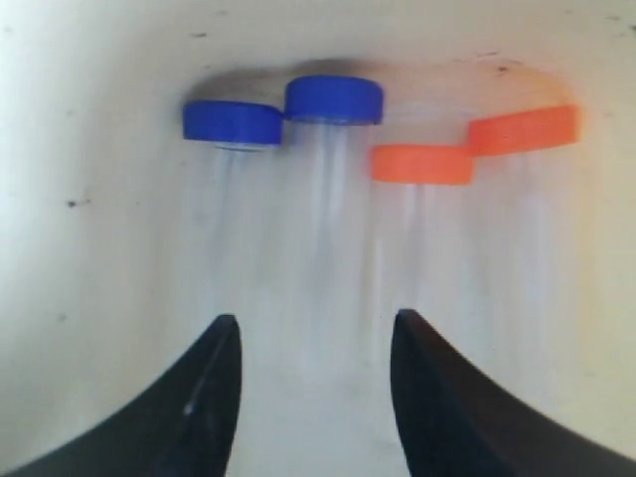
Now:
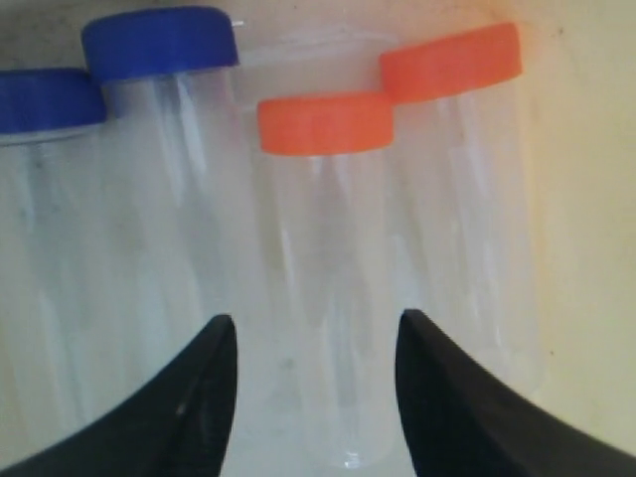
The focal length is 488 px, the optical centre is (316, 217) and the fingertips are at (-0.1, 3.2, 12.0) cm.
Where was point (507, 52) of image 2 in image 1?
[565, 125]
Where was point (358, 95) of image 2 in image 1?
[447, 147]
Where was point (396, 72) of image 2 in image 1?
[479, 134]
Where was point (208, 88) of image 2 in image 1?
[356, 137]
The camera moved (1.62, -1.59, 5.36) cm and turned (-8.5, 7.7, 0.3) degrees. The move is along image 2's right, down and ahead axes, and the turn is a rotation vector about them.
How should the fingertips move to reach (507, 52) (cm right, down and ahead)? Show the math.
In image 1: (565, 125)
Lens distortion: small, but there's too little parallax to triangulate reliably
Depth by eye ≈ 13.6 cm
Right of the camera = (x - centre x) · depth / focal length = (507 - 316) · 13.6 / 488 = 5.3 cm
Down from the camera = (y - centre y) · depth / focal length = (52 - 217) · 13.6 / 488 = -4.6 cm
Offset = (right, down, depth) - fingertips = (5.3, -4.6, 13.6) - (-0.1, 3.2, 12.0) = (5.4, -7.8, 1.6) cm
Between the fingers? no
